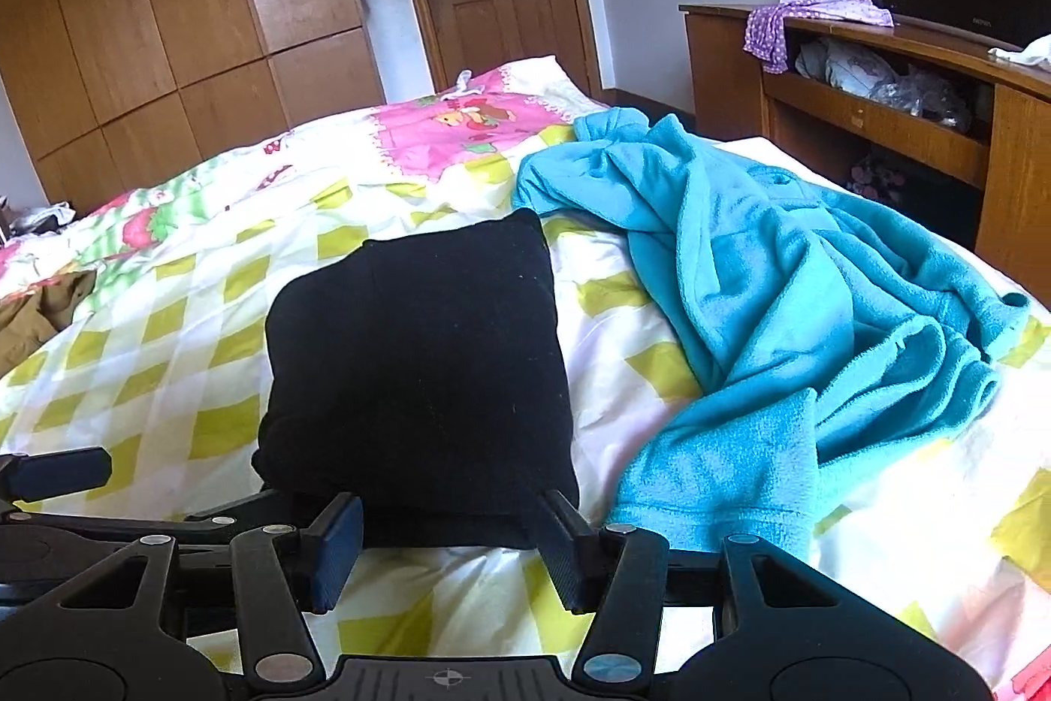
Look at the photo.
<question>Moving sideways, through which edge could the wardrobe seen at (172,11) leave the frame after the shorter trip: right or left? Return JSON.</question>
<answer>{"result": "left"}</answer>
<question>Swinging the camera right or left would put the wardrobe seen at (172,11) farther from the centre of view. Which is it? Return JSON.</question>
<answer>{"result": "right"}</answer>
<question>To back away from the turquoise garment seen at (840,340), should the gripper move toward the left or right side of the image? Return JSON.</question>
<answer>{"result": "left"}</answer>
